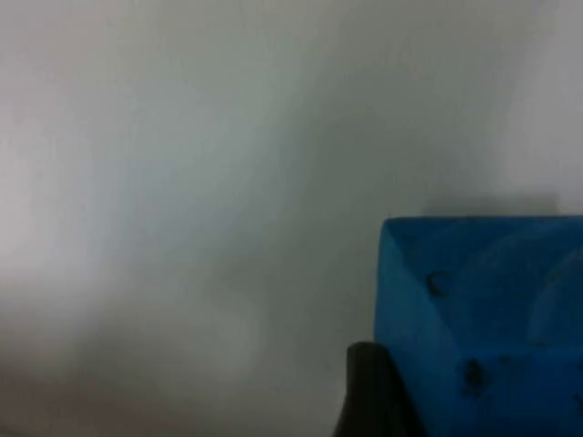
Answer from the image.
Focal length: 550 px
how far apart the spot at (x=471, y=276) and the spot at (x=448, y=370)
[cm] Tell me briefly. roughly 2.2 cm
Can you estimate how far the spot at (x=200, y=299) is from the spot at (x=555, y=263) (cm)? Tell me briefly. 8.7 cm or so.
Is the spot at (x=509, y=167) less than 10 cm away from where the picture was taken? Write 1 for yes and 0 for no. 0
Camera distance of the spot at (x=201, y=38) (cm)? Tell me briefly. Looks like 14.6 cm.
Pick the farther one: the spot at (x=216, y=75) or the spot at (x=471, y=276). Tell me briefly. The more distant is the spot at (x=216, y=75).
Please give distance of the spot at (x=509, y=167) from the spot at (x=201, y=38). [cm] Tell me briefly. Roughly 8.8 cm in a straight line.
